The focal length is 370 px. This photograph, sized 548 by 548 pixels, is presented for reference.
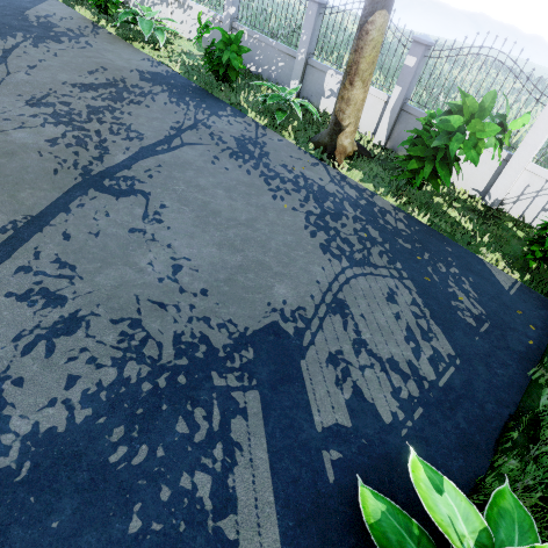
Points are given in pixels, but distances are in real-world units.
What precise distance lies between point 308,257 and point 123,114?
17.3 ft

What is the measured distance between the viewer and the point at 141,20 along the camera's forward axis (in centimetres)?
1191

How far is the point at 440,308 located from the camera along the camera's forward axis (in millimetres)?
5341

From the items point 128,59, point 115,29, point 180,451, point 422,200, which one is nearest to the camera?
point 180,451

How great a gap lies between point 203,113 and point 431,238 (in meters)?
6.00

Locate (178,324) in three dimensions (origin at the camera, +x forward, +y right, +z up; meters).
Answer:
(4.02, -1.03, -0.56)

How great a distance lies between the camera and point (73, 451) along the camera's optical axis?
9.22ft

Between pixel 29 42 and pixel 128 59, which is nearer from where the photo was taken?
pixel 29 42

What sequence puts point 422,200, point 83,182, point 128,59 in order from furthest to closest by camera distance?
point 128,59
point 422,200
point 83,182

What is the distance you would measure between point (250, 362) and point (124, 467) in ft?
4.86

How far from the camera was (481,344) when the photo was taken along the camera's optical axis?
4.91 m

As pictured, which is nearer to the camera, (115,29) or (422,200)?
(422,200)

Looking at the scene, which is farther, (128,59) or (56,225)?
(128,59)

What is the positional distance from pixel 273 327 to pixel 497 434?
2.70 metres

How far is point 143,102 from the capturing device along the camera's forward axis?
28.9ft

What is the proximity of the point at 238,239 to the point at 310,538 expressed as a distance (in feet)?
12.7

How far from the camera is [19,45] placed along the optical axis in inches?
382

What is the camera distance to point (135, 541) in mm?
2434

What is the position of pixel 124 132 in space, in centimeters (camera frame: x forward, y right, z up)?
(737, -279, 262)

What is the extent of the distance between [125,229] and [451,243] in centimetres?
569

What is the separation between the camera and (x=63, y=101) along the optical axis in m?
7.81

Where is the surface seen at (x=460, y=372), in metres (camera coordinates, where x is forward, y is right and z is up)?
(4.40, 2.30, -1.22)

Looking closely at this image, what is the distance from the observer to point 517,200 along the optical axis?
848 cm
